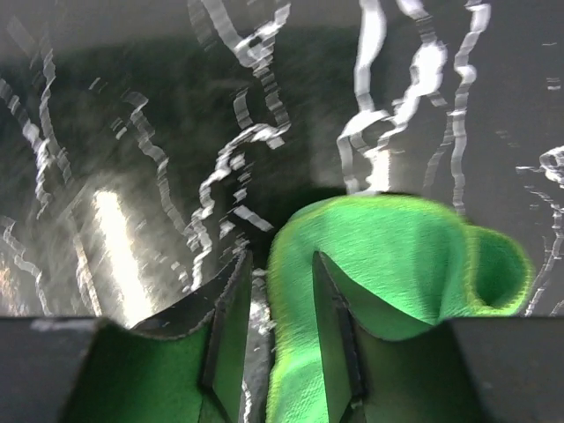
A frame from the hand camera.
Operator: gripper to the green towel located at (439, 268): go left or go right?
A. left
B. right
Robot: B
